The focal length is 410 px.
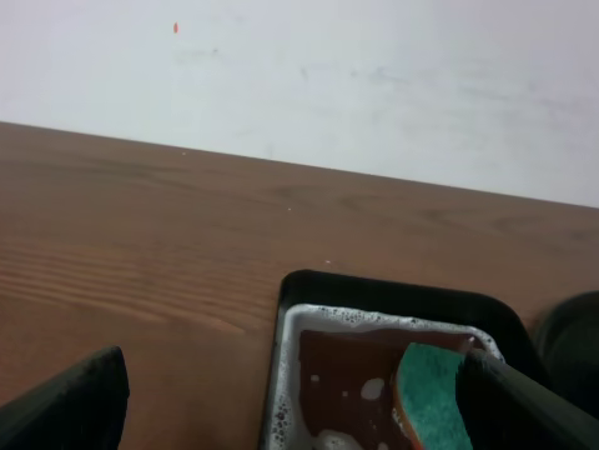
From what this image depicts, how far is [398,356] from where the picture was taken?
30.3cm

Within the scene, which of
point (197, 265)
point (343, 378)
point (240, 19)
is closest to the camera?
point (343, 378)

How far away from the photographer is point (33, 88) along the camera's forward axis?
0.56m

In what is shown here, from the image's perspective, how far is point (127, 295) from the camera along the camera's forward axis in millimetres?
332

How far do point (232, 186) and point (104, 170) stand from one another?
165 millimetres

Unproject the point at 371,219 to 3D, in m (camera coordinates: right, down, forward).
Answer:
(0.086, -0.007, 0.491)

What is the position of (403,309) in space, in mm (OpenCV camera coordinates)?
(85, 69, 333)

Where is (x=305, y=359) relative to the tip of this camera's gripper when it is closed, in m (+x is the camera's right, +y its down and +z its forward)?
(0.006, 0.062, 0.194)

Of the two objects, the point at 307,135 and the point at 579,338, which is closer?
the point at 579,338

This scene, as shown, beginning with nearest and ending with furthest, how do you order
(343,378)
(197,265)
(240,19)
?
(343,378) → (197,265) → (240,19)

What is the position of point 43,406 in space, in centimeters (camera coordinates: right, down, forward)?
(-4.2, 2.9, 6.4)

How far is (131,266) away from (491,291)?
0.34 metres

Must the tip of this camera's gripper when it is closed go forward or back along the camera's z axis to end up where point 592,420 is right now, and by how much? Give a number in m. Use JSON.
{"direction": "back", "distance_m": 0.032}

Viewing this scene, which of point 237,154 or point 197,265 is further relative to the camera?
point 237,154

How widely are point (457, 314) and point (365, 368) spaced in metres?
0.10

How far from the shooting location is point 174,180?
512mm

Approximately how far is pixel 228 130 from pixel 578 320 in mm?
466

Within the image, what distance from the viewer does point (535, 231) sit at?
1.712 ft

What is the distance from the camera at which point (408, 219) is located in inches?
19.81

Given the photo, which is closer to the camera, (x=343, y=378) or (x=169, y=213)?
(x=343, y=378)

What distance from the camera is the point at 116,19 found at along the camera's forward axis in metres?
0.51

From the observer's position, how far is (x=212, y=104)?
0.56 meters

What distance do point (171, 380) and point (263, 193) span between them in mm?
284

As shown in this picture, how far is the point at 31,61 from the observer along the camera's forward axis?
54.5 cm

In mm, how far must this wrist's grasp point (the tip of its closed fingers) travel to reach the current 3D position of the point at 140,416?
198

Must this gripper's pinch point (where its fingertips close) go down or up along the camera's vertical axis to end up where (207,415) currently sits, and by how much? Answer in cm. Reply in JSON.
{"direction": "down", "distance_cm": 8.6}

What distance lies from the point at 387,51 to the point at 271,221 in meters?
0.26
